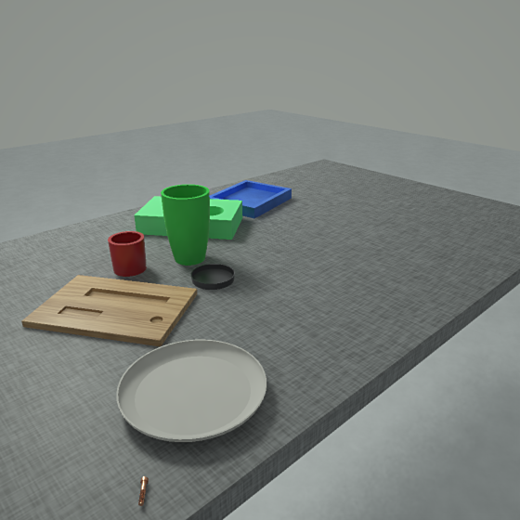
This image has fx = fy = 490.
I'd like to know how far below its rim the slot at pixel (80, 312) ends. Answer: Roughly 0.4 cm
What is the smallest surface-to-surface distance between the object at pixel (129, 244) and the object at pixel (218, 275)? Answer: Roughly 7.5 cm
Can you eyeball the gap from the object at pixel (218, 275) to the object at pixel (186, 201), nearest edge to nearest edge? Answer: Roughly 2.3 cm
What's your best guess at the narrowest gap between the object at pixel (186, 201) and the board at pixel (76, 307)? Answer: Roughly 7.5 cm
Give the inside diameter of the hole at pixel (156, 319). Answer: Roughly 1.5 cm
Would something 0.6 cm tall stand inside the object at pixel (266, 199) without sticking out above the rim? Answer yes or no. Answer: Yes
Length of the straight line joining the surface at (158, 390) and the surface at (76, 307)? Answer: Roughly 19.6 cm
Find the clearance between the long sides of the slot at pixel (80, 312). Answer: Roughly 1.8 cm
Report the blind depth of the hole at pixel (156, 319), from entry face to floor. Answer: Roughly 0.4 cm
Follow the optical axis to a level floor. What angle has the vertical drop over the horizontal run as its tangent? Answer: Roughly 26°
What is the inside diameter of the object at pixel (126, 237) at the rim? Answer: Roughly 4.2 cm
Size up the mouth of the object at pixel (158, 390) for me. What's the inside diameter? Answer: Roughly 14.0 cm
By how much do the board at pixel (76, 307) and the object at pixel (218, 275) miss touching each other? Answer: Roughly 1.4 cm
